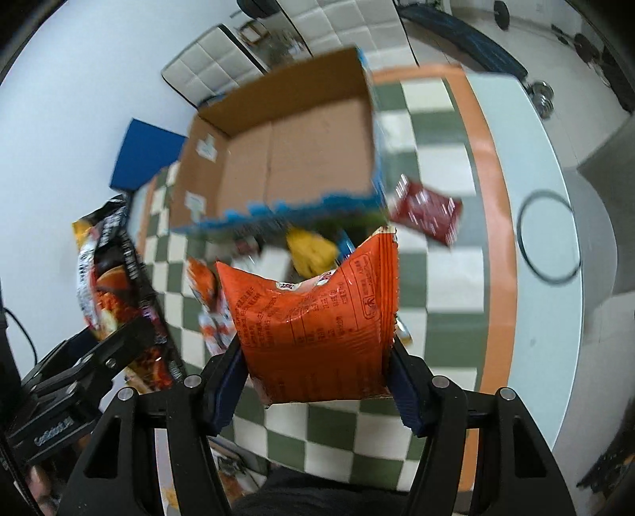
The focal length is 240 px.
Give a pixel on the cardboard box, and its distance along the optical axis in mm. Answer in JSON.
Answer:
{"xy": [294, 154], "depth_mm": 380}

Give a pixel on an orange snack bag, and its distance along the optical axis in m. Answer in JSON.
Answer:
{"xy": [313, 329], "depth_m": 0.090}

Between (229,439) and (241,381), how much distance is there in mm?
451

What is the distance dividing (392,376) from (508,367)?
26.1cm

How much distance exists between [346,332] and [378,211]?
0.193 m

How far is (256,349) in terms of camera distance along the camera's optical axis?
0.309 feet

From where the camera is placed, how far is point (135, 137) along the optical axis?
644mm

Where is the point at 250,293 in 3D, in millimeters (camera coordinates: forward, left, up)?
(104, 28, -10)

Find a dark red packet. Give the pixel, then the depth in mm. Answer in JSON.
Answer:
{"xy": [426, 210], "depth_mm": 281}

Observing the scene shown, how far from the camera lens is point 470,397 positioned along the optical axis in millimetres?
64

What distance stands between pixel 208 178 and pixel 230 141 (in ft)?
0.361

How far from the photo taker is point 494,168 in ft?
0.805

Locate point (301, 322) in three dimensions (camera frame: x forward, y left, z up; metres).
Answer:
(0.090, 0.005, -0.019)

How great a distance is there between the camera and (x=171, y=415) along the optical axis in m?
0.054

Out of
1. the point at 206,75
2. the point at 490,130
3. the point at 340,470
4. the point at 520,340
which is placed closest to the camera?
the point at 520,340

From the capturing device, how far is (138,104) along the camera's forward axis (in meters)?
0.642

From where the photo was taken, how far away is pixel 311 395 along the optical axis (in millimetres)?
101

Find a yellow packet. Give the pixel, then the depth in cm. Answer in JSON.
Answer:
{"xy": [312, 245], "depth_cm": 27.9}

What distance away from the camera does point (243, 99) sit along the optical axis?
0.346 meters

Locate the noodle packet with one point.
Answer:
[115,278]

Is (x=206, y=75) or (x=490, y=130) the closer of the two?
(x=490, y=130)

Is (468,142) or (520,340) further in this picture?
(468,142)

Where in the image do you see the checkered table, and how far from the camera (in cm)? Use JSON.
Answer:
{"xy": [437, 278], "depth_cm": 27.5}
